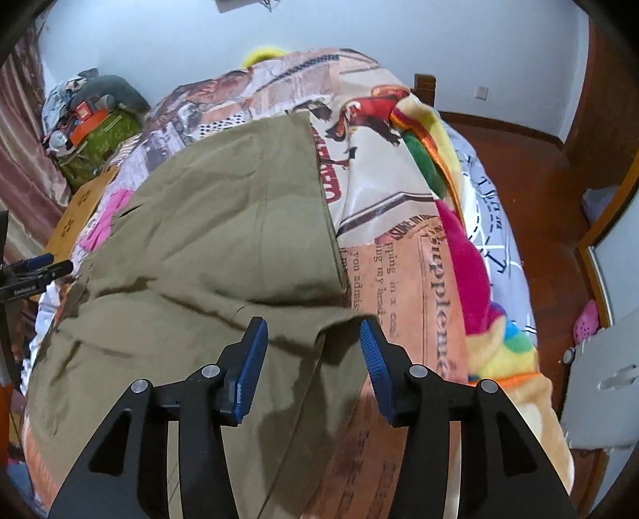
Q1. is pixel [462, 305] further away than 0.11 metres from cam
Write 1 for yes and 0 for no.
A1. 1

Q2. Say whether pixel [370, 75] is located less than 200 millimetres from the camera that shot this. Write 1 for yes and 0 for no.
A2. 0

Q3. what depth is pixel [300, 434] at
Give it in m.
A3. ~0.14 metres

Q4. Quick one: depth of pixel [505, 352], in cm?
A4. ~15 centimetres

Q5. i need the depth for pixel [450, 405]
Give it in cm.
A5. ~6 centimetres

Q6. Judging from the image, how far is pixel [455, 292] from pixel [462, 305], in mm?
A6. ~13 millimetres

